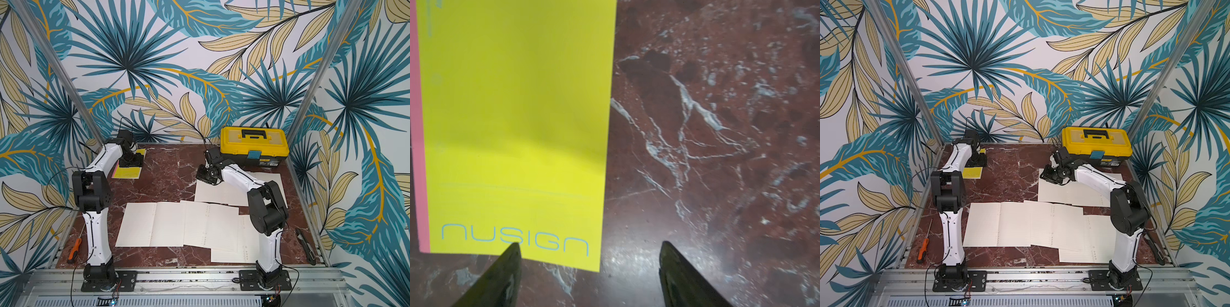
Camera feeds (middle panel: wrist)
Query: How big is the gap between the gripper tips and the notebook at 511,109 in inches?
Result: 4.3 inches
